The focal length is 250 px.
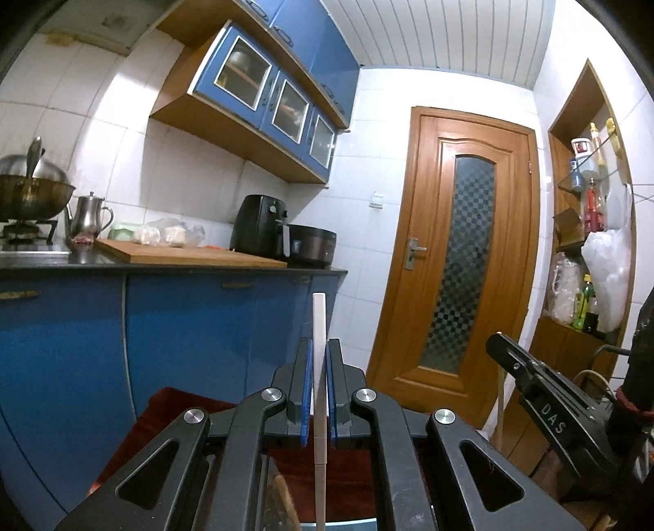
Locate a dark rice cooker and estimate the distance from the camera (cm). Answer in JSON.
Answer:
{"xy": [313, 245], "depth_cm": 133.2}

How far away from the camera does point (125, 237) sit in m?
0.65

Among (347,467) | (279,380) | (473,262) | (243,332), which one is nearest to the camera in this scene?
(279,380)

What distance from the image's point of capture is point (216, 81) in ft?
2.02

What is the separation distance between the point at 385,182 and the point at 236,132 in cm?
90.8

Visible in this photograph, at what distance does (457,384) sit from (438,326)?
1.270 feet

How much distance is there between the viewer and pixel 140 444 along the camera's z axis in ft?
0.67

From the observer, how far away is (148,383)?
483 millimetres

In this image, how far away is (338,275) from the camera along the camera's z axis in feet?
4.85

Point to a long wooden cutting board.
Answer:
(188, 253)

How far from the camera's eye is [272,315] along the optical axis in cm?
95.0

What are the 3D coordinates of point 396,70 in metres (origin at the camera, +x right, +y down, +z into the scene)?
(0.551, -1.537, 1.319)

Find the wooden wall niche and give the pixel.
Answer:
(589,229)

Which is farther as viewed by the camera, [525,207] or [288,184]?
[288,184]

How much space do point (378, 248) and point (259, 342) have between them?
884 millimetres

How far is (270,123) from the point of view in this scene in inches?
36.70

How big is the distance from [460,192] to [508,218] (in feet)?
1.08

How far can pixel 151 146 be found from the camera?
74.6 cm

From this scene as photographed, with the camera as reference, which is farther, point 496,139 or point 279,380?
point 496,139

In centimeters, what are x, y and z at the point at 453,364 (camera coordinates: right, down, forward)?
(77.2, 49.8, 126.8)

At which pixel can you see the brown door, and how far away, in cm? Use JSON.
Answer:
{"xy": [458, 262], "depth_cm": 125.9}

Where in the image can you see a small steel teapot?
(88, 217)

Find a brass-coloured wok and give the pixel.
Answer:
[35,198]
